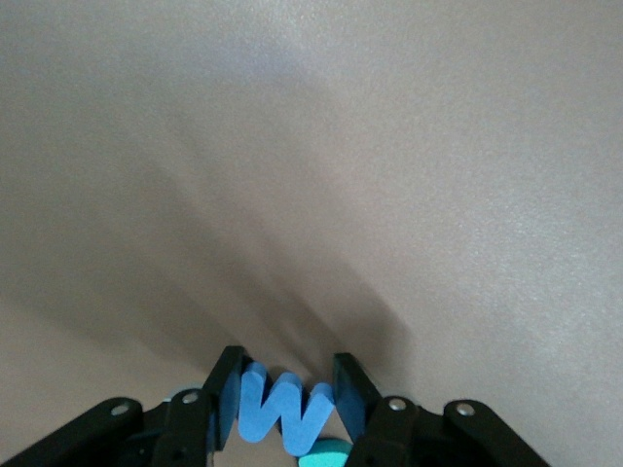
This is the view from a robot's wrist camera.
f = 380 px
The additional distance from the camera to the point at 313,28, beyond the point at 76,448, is 36 millimeters.
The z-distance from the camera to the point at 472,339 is 143 millimeters.
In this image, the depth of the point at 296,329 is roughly 148 millimeters.
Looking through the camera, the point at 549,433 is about 147 millimeters away.
